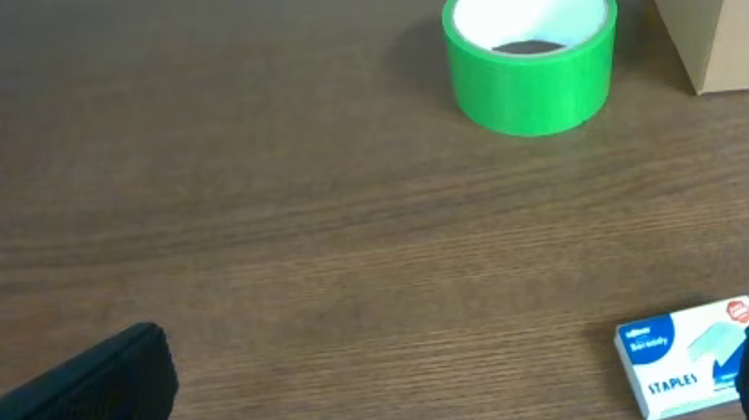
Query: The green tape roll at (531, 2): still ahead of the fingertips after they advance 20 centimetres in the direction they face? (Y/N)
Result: Y
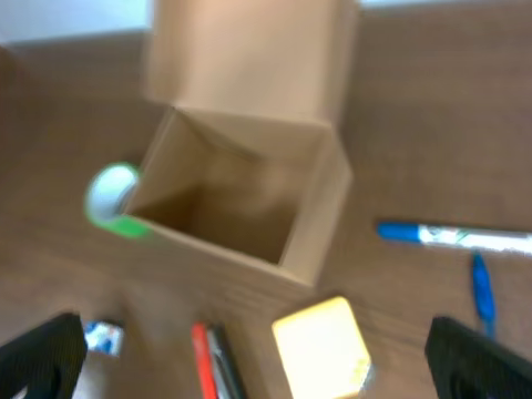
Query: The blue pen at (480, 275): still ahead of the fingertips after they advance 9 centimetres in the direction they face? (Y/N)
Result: Y
